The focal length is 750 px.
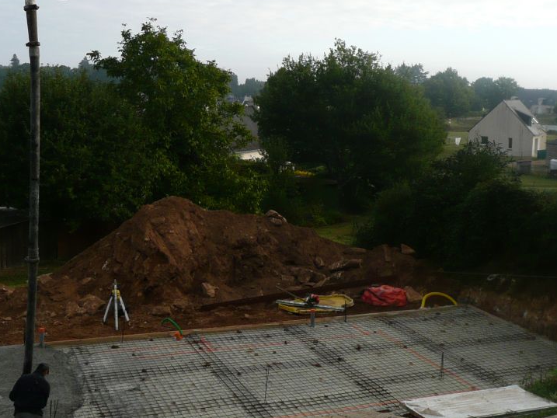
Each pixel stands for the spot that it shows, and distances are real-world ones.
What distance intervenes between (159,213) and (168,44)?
43.1ft

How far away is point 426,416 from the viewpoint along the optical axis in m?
12.2

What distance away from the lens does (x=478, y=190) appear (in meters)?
21.0

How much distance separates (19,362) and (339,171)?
33.0 metres

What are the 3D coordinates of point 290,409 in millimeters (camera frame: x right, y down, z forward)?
(214, 3379, 12989)

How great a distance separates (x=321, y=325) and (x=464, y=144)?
911 centimetres

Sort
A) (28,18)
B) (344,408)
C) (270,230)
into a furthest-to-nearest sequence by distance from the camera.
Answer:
1. (270,230)
2. (344,408)
3. (28,18)

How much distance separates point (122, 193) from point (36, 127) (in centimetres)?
1977

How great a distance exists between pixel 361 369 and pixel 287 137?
33219 millimetres

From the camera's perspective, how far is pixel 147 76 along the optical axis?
1294 inches

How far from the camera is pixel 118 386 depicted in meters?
13.8

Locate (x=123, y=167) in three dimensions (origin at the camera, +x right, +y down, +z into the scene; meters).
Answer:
(-5.96, -1.62, 29.11)

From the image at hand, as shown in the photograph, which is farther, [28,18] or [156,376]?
[156,376]

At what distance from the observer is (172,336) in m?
16.7

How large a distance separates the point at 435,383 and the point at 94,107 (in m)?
19.2

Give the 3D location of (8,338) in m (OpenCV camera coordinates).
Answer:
(-5.88, 2.80, 16.80)

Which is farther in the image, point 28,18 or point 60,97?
point 60,97

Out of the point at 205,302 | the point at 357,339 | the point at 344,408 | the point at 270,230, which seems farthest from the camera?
the point at 270,230

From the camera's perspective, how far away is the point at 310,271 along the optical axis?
22301 millimetres

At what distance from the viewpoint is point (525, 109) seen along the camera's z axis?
179 ft

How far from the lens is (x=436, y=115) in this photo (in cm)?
4672

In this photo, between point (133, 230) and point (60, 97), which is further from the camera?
point (60, 97)

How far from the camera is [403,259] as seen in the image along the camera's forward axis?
2286cm
